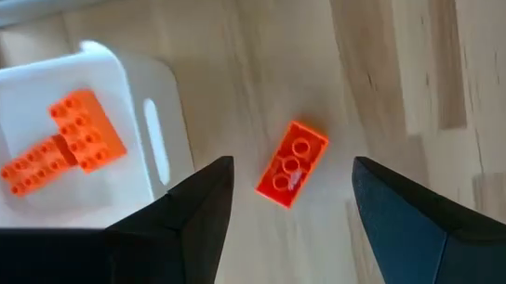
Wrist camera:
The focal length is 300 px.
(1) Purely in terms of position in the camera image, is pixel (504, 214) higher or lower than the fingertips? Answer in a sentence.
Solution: Pixel (504, 214) is lower in the camera image.
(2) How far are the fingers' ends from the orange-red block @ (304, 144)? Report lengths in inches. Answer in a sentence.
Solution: Right now, the orange-red block @ (304, 144) is 4.7 in from the gripper tips.
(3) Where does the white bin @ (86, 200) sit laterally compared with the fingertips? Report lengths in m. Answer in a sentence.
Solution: To line the gripper up with the white bin @ (86, 200), it needs to move 0.182 m left.
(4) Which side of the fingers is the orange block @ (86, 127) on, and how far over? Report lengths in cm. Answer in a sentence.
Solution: The lateral offset of the orange block @ (86, 127) from the gripper fingertips is 16.0 cm left.
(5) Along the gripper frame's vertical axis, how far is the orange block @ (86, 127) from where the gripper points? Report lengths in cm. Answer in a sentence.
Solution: In the tool frame, the vertical correction needed to align with the orange block @ (86, 127) is 3.3 cm down.
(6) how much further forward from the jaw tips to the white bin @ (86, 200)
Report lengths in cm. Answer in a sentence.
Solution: Along the gripper's pointing direction, the white bin @ (86, 200) lies ahead of the fingertips by 13.7 cm.
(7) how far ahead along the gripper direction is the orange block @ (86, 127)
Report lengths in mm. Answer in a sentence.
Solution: The gripper's remaining advance to be level with the orange block @ (86, 127) is 128 mm.
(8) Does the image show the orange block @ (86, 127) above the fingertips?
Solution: Yes.
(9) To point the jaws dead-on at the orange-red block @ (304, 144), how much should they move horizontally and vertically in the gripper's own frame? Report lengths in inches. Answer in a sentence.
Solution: To center the orange-red block @ (304, 144) on the tool axis, the gripper moves 0.6 in right and 1.6 in down.
